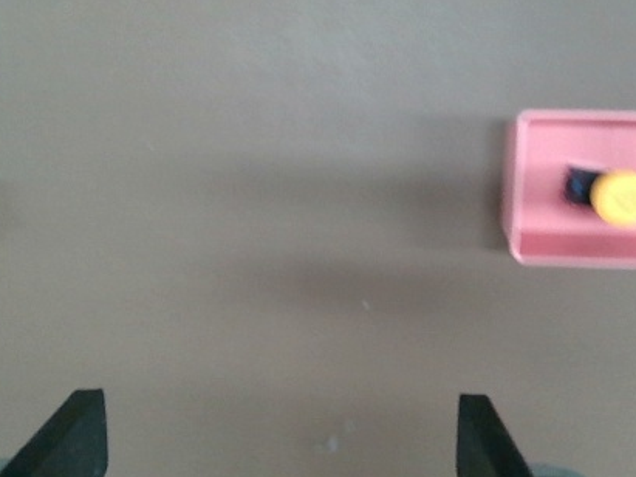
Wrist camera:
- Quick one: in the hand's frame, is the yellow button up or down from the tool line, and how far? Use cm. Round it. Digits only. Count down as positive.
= -3
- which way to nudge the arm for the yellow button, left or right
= right
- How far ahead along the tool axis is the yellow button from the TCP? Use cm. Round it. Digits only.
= 25
